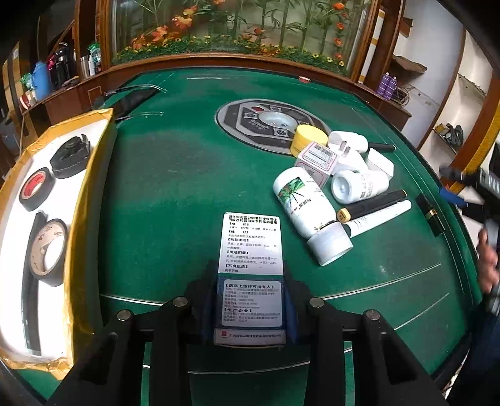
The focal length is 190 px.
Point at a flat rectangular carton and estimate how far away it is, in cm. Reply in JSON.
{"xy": [250, 277], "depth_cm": 9.0}
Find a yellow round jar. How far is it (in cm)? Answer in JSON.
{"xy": [308, 139], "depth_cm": 19.3}
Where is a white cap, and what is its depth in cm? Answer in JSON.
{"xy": [330, 246], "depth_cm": 12.4}
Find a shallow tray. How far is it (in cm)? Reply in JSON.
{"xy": [89, 187], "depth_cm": 10.9}
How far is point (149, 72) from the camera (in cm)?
45.3
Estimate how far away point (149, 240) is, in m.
0.135
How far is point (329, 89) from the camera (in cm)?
51.4
